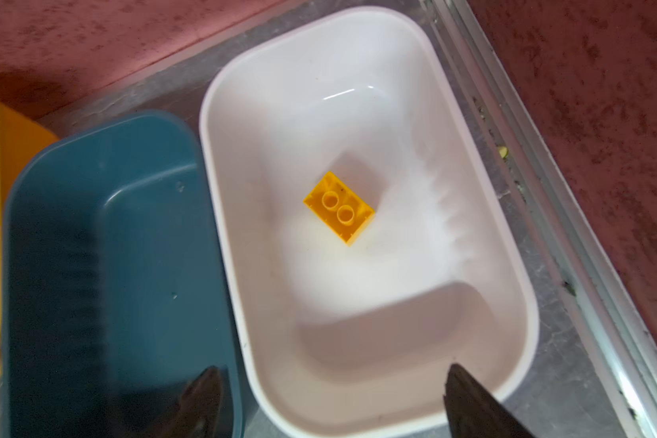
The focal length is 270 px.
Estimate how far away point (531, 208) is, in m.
0.23
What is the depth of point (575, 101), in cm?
22.2
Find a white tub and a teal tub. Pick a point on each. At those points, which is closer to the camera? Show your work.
White tub: at (323, 53), depth ≈ 20.6 cm
Teal tub: at (117, 246), depth ≈ 25.4 cm
Compare the depths: 20.6 < 25.4
Answer: white tub
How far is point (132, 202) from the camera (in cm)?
25.9
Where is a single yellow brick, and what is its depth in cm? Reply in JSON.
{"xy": [339, 208], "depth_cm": 20.8}
